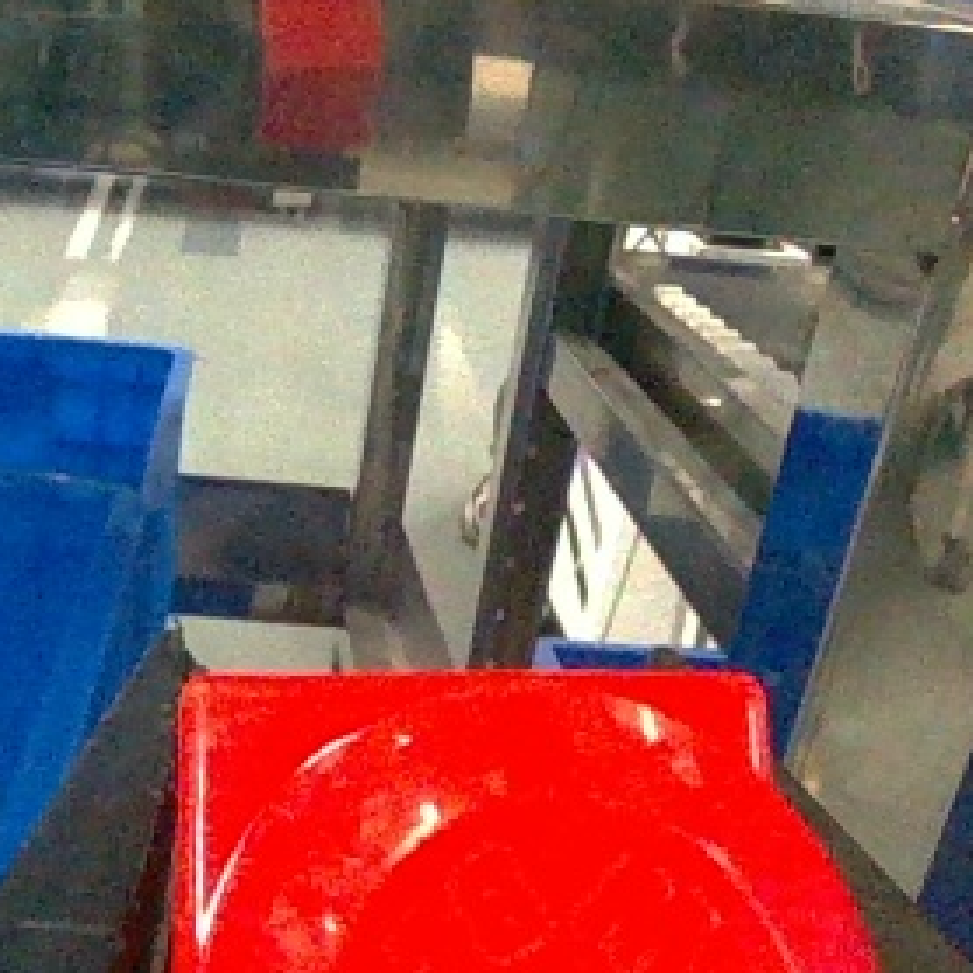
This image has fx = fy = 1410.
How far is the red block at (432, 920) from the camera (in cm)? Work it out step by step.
Physical size ≈ 3.2 cm
Endpoints: (173, 920), (862, 920)
Size in pixels = 862 - 173 = 689 px
Depth = focal length * physical size / size in pixels = 1410 * 3.2 / 689 = 6.5 cm
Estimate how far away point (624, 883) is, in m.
0.063
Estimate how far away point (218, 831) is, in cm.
6.8
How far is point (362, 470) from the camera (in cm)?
107.6
